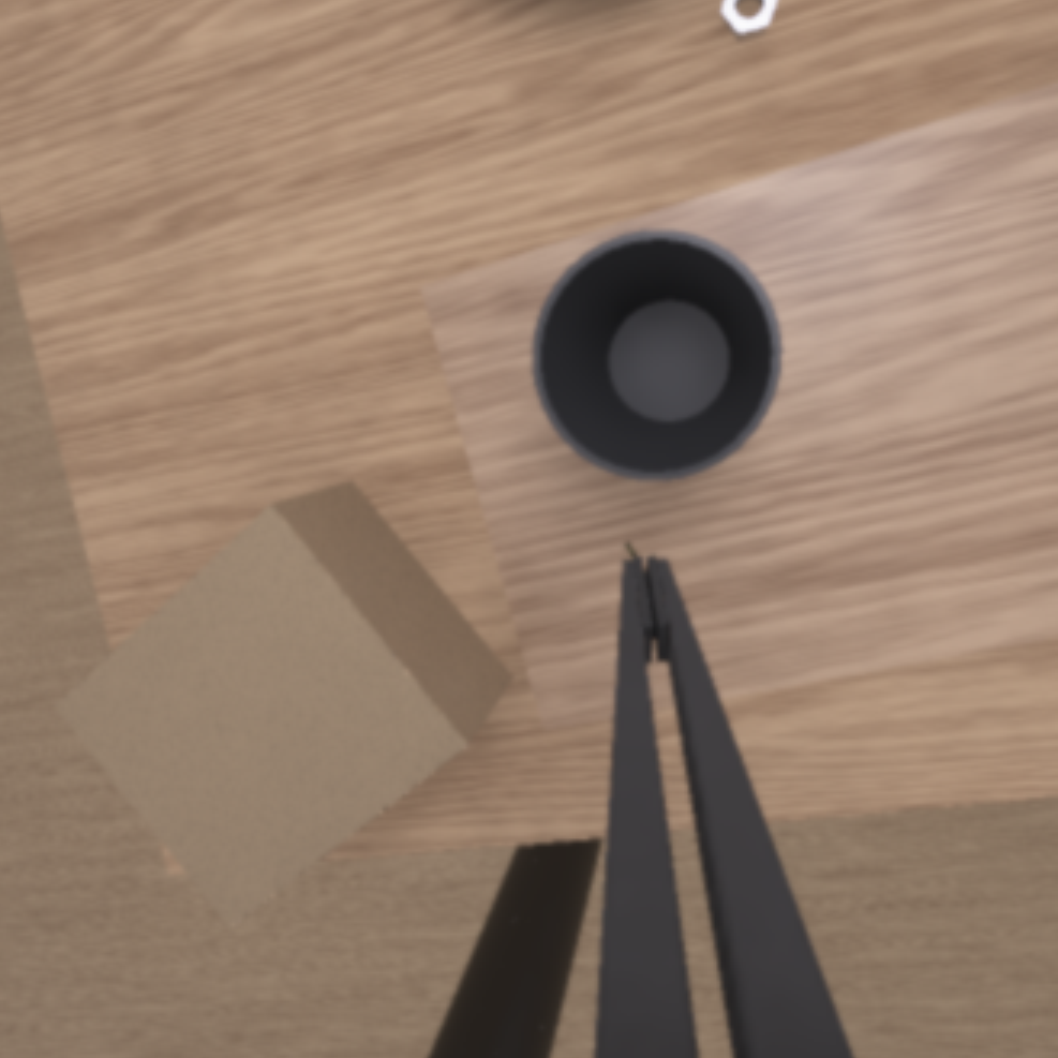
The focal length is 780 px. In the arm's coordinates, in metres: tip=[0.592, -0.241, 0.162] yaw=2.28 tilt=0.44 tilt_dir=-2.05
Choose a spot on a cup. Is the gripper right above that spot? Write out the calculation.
Cup: at (657, 355)
Spot straight below the gripper: (680, 472)
Gap right in the image: about -0.008 m
Gap up in the image: about 0.053 m
Image right, in the arm's axes = (cos(yaw), sin(yaw)) = (cos(2.28), sin(2.28)) = (-0.651, 0.759)
Image up, in the arm's axes = (-sin(yaw), cos(yaw)) = (-0.759, -0.651)
Move = gap right * image right + gap up * image up = -0.008 * (-0.651, 0.759) + 0.053 * (-0.759, -0.651) = (-0.035, -0.041) m
Target = tip + move = (0.592, -0.241) + (-0.035, -0.041) = (0.557, -0.282) m
Length of the move = sqrt((-0.035)^2 + (-0.041)^2) = 0.054 m
Lined up (within 0.02 m)? 0.054 >= 0.02, so no
